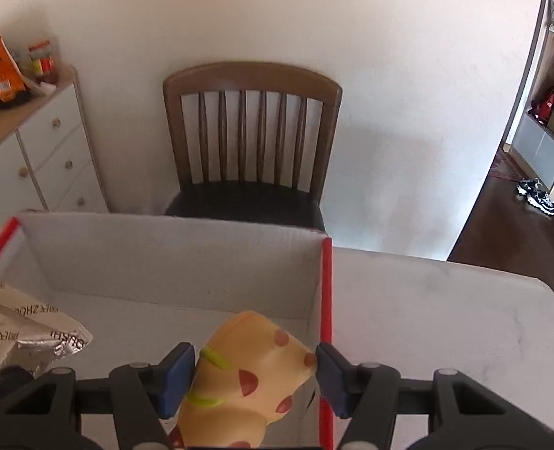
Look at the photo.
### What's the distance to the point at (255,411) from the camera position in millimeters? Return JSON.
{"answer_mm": 110}

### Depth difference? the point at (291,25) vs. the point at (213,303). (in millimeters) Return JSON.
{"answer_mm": 463}

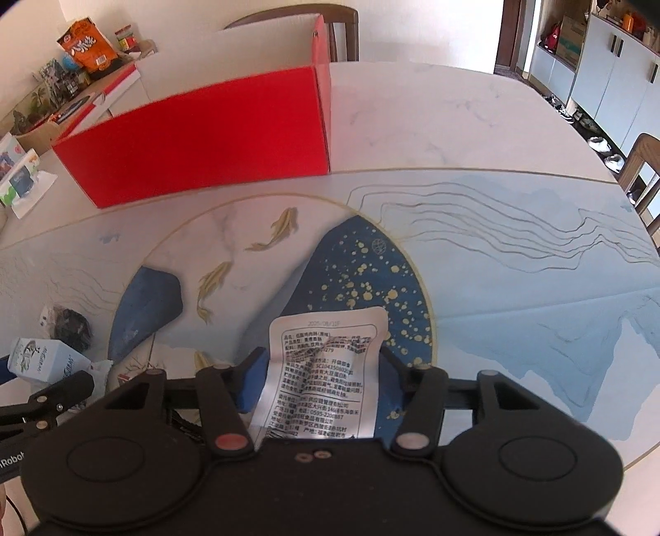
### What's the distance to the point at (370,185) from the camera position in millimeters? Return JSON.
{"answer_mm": 241}

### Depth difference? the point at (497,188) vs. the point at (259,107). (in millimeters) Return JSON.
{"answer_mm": 45}

